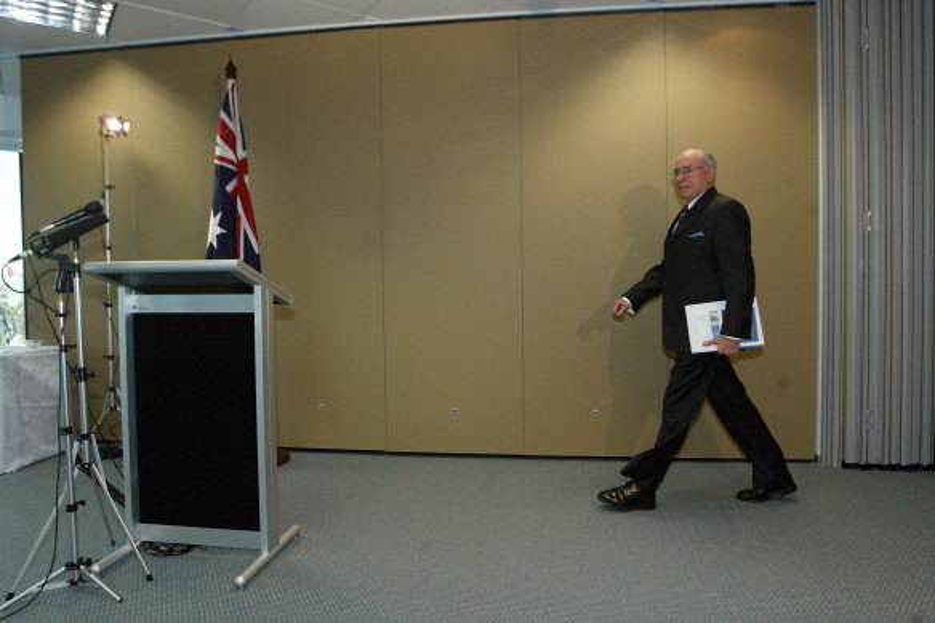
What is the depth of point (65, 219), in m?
2.04
